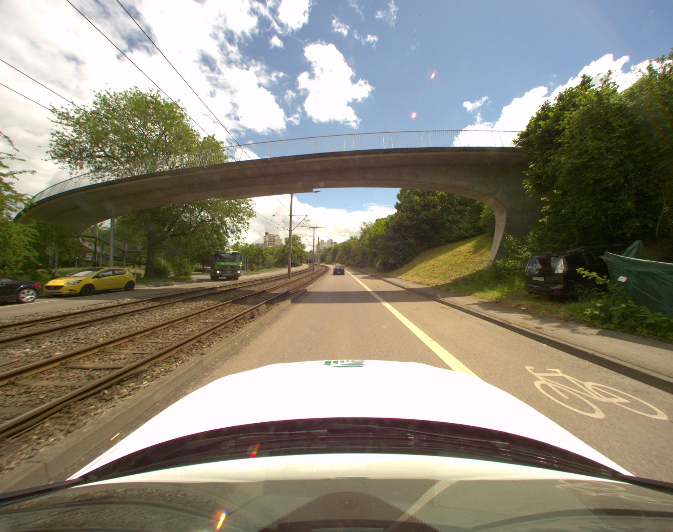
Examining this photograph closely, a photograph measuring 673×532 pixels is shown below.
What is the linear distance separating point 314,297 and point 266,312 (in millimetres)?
4053

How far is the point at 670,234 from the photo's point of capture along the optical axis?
1032 centimetres

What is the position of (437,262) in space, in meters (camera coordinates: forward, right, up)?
(23.94, 9.14, 0.16)

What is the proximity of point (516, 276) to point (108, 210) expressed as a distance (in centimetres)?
2743

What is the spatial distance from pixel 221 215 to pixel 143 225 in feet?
23.0

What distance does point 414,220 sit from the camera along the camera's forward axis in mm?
31135

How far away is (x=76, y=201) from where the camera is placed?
18.5 m

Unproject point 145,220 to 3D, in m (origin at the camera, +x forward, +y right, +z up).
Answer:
(25.18, -19.58, 4.32)

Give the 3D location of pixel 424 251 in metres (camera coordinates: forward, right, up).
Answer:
(31.42, 10.36, 1.58)

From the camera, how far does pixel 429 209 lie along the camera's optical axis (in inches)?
1306

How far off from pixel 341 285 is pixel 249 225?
51.1ft

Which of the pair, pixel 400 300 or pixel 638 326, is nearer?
pixel 638 326

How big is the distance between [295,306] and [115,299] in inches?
358

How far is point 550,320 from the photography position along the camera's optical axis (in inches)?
248

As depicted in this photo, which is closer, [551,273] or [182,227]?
[551,273]

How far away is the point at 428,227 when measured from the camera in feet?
98.7

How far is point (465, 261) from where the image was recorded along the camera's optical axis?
68.4ft

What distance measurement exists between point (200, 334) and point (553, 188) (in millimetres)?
13755

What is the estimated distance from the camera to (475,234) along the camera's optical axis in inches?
1095

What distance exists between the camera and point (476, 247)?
22.9 metres

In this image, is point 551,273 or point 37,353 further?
point 551,273

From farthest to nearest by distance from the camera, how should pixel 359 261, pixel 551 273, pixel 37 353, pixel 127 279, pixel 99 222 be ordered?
pixel 359 261
pixel 99 222
pixel 127 279
pixel 551 273
pixel 37 353

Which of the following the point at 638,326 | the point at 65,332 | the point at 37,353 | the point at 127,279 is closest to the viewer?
the point at 37,353
